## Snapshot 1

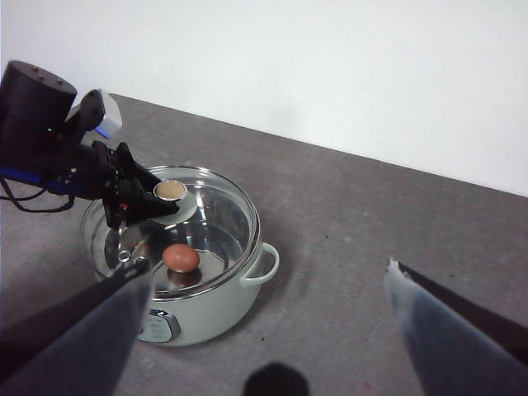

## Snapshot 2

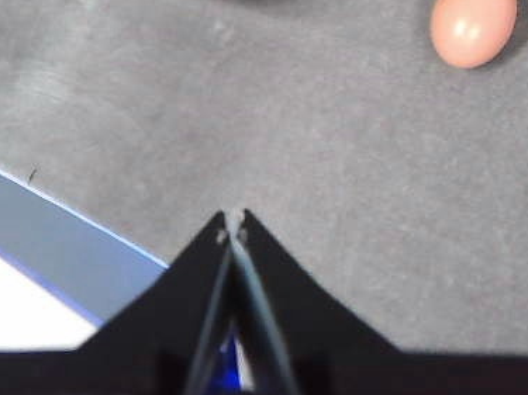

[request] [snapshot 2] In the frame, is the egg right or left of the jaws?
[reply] Right.
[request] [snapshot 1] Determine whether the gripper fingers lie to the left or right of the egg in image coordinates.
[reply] Right.
